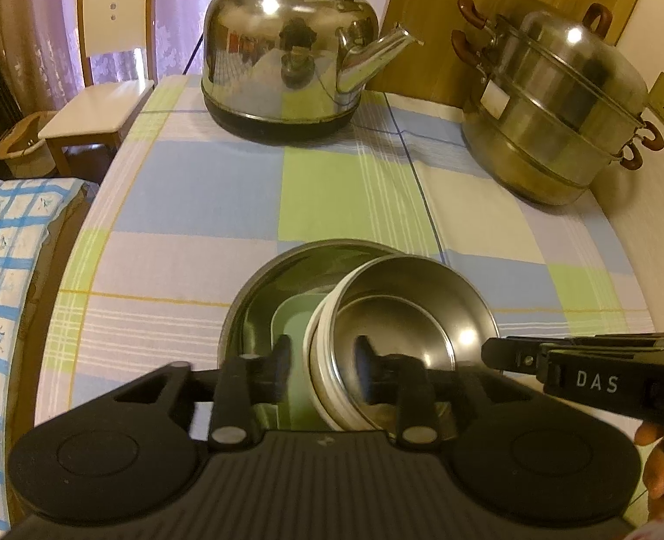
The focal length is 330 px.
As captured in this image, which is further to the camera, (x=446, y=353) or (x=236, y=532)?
(x=446, y=353)

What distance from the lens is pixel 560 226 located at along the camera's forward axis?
42.1cm

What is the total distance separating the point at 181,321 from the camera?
0.809ft

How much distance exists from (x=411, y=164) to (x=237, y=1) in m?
0.304

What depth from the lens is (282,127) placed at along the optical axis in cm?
36.1

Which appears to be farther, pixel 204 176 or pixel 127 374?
pixel 204 176

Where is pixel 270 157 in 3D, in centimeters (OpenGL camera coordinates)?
(-7.3, 13.4, -36.8)

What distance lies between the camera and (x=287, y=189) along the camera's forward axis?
34.7cm

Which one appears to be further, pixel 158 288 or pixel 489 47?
pixel 489 47

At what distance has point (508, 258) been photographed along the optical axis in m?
0.358

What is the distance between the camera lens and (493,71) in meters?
0.342

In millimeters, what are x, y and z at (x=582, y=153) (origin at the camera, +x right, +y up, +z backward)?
(346, 156, -326)

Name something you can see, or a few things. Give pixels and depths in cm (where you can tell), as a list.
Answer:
- tall steel steamer pot (559, 117): 30.5 cm
- shiny steel kettle (286, 56): 29.5 cm
- checked tablecloth (341, 191): 36.2 cm
- blue checked cloth (11, 270)
- steel bowl (421, 318): 20.5 cm
- wooden chair (98, 105): 90.0 cm

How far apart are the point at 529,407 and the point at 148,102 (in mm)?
546

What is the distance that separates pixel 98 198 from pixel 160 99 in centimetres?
21.4

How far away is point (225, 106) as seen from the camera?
345 millimetres

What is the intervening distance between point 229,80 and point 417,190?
266mm

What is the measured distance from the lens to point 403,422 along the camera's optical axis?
0.216ft
